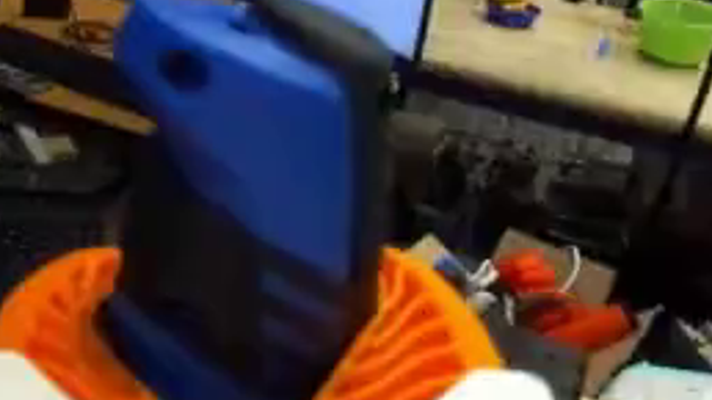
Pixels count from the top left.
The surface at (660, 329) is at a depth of 1.16 m.
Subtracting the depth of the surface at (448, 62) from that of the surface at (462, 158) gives 0.83 m.
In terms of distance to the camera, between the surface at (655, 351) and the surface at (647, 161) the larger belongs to the surface at (647, 161).
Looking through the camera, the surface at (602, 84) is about 2.29 m away.
